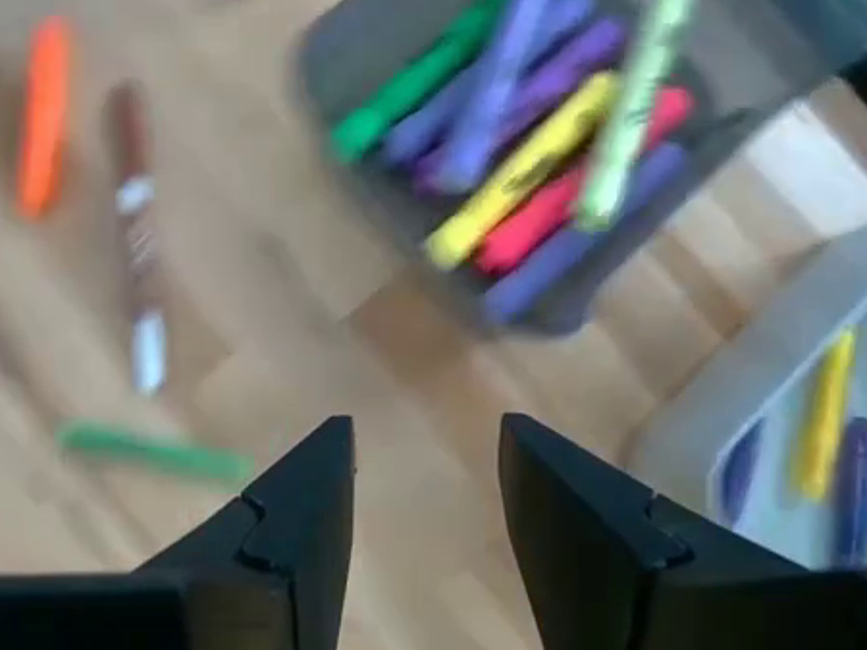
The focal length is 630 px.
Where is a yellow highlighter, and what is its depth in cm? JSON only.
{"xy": [561, 132], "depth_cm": 26.9}
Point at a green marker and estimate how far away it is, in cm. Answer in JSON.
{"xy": [656, 49], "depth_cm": 27.7}
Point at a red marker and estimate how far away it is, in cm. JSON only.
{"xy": [540, 216], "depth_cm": 27.1}
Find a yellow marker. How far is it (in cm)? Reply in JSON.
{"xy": [827, 411], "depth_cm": 28.4}
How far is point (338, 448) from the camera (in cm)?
8.9
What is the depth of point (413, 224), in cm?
28.5
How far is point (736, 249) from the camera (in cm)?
29.8
